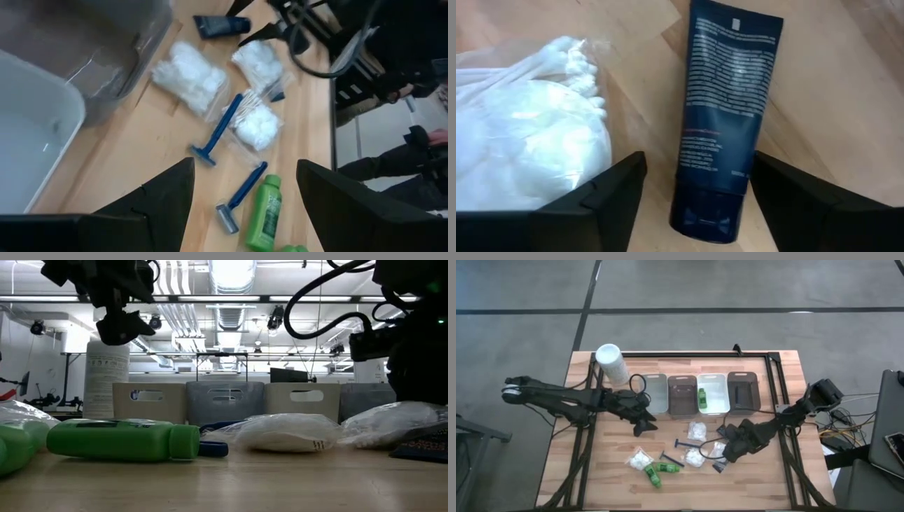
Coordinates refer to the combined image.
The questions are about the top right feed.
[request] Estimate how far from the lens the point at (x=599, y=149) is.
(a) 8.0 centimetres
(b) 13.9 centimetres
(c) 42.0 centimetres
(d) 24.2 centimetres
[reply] a
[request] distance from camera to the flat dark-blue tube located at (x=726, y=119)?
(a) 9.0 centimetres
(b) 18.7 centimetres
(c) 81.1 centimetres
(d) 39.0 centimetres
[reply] a
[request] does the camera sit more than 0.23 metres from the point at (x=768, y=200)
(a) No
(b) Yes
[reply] a
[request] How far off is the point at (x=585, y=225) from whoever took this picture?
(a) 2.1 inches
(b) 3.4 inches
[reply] a
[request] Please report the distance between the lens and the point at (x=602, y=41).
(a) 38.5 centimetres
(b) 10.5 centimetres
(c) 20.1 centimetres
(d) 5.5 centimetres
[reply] b
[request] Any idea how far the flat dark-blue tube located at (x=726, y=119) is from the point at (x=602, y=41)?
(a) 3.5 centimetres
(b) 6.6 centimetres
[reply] b
